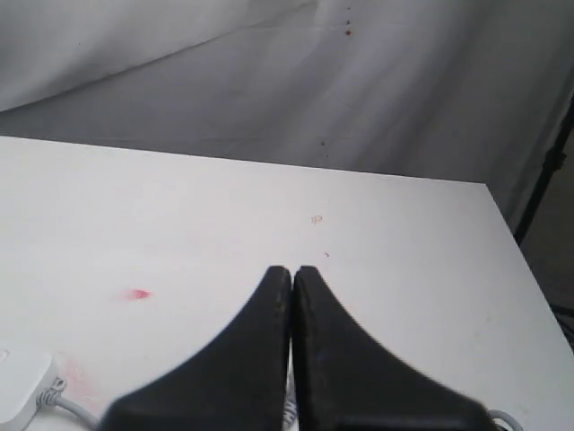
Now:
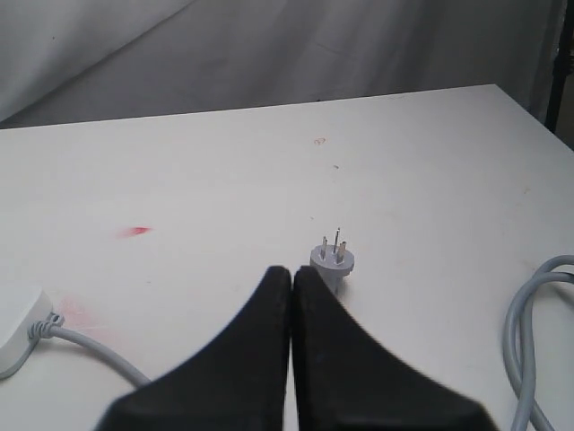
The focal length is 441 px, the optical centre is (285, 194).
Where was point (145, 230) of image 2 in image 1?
[146, 295]
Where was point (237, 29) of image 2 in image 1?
[258, 66]
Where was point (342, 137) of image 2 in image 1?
[337, 219]
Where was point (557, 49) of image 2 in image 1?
[552, 141]
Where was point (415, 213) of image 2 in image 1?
[388, 323]
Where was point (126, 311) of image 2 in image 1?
[121, 384]
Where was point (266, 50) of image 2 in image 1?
[282, 90]
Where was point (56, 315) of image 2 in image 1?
[60, 380]
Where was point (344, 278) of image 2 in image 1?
hidden
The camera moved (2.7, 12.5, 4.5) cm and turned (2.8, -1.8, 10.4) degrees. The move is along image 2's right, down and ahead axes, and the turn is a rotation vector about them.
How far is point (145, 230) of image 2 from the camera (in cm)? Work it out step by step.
Match in image 1: (146, 295)
Lens distortion: small
With the camera's turn undone = (146, 295) rotated by (-2.8, 1.8, -10.4) degrees = (182, 339)
Disparity in y = 339 - 230 = 109 px
Pixels from centre = 339 - 194 = 145 px
Depth = (focal length * move down - pixels from centre * move ahead) / disparity = (441 * 12.5 - 145 * 4.5) / 109 = (5512.5 - 652.5) / 109 = 4860 / 109 = 44.6 cm
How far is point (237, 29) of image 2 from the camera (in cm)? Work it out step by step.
Match in image 1: (258, 66)
Lens distortion: small
With the camera's turn undone = (258, 66) rotated by (-2.8, 1.8, -10.4) degrees = (252, 95)
Disparity in y = 95 - 29 = 66 px
Pixels from centre = 95 - 194 = -99 px
Depth = (focal length * move down - pixels from centre * move ahead) / disparity = (441 * 12.5 - (-99) * 4.5) / 66 = (5512.5 - (-445.5)) / 66 = 5958 / 66 = 90.3 cm
